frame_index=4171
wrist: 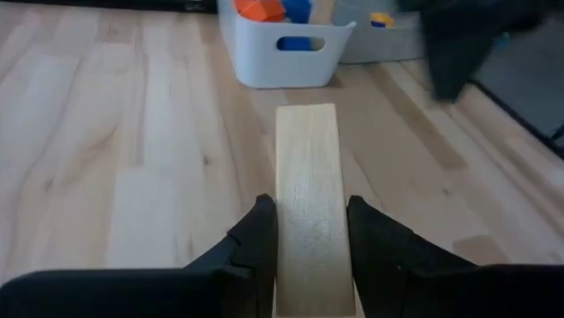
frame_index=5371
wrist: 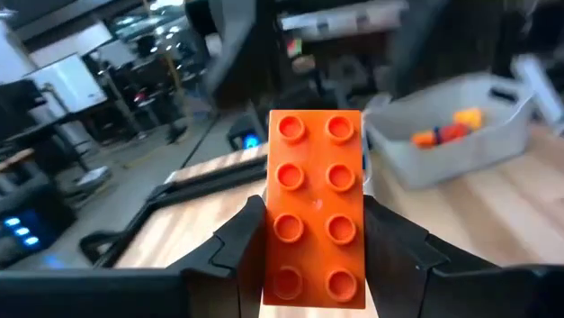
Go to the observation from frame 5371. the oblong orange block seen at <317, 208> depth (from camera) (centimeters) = 9
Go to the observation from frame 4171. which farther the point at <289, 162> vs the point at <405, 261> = point at <289, 162>
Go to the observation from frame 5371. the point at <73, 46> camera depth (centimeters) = 429
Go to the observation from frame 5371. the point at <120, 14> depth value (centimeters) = 428
